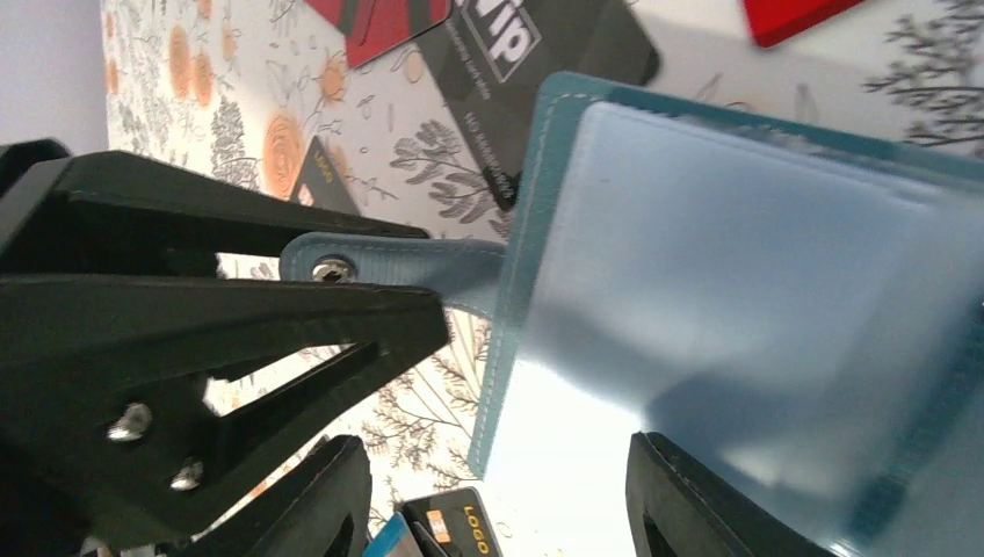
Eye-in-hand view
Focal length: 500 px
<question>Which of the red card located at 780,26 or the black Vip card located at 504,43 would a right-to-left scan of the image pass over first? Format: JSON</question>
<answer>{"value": "the red card"}</answer>
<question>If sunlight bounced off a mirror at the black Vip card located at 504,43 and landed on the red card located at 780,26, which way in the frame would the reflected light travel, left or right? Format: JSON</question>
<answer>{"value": "right"}</answer>
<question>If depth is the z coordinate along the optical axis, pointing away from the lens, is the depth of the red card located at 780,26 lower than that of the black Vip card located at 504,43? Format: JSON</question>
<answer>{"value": "yes"}</answer>
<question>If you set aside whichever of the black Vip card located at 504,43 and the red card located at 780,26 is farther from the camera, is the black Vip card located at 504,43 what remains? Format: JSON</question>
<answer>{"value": "no"}</answer>
